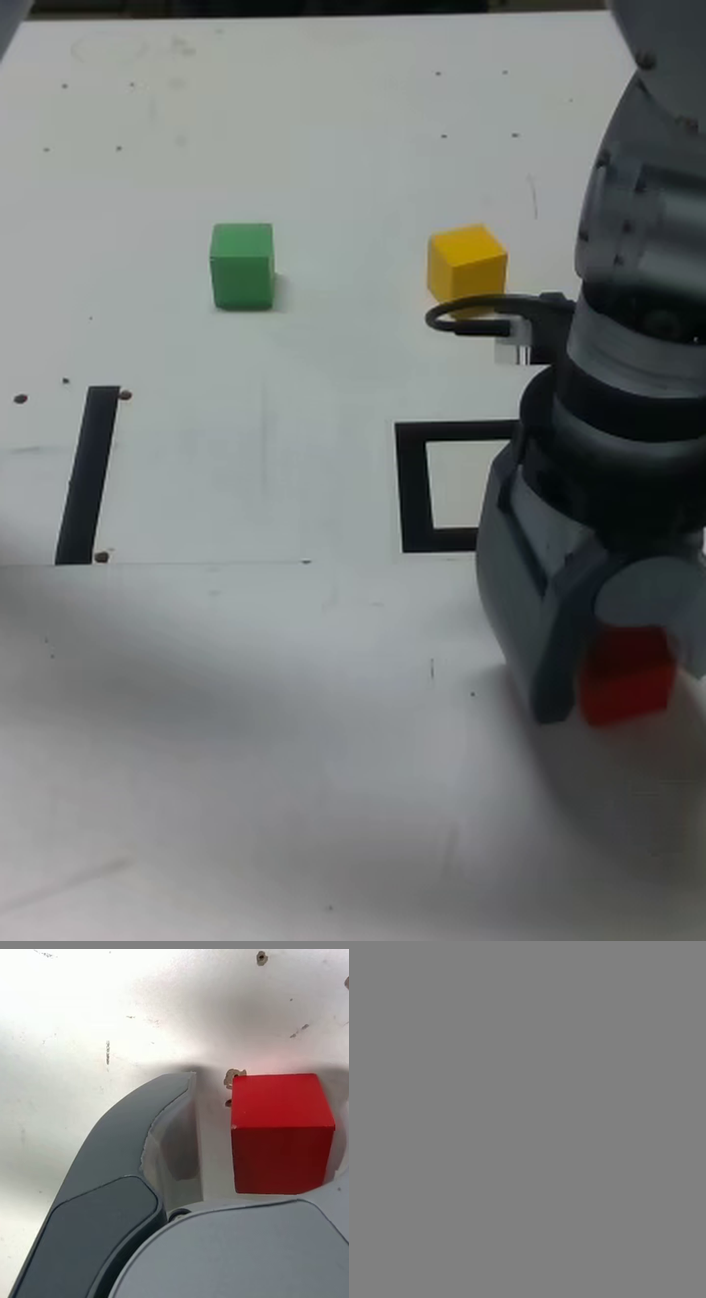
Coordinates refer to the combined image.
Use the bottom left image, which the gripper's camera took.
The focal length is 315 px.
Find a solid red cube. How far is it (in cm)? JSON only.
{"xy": [283, 1133], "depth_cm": 11.8}
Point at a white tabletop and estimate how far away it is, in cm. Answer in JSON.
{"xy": [33, 1114], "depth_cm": 18.3}
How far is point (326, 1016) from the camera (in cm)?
13.3
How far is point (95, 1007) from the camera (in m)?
0.141
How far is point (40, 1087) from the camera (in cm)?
17.1
